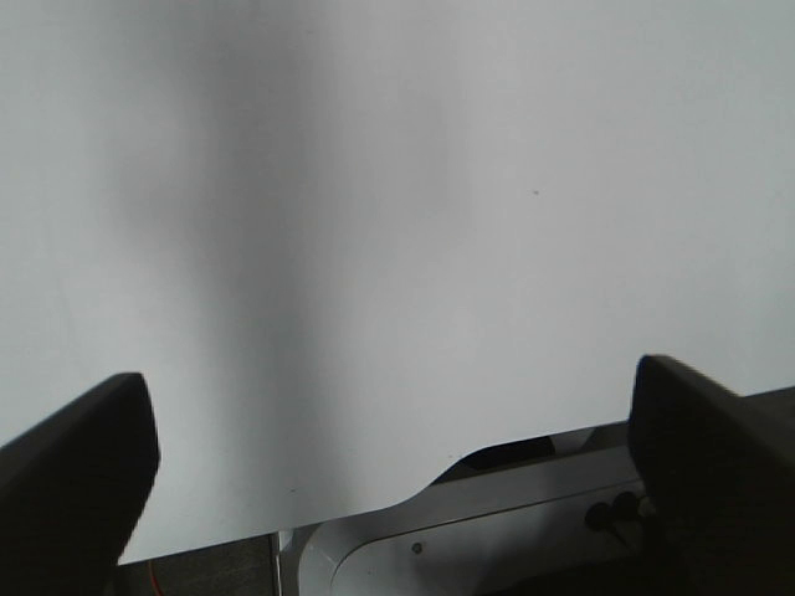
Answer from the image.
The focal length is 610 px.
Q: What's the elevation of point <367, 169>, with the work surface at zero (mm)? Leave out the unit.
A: 0
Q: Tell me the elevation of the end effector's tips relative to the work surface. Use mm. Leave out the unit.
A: 149
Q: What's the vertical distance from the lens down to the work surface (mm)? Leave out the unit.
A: 253
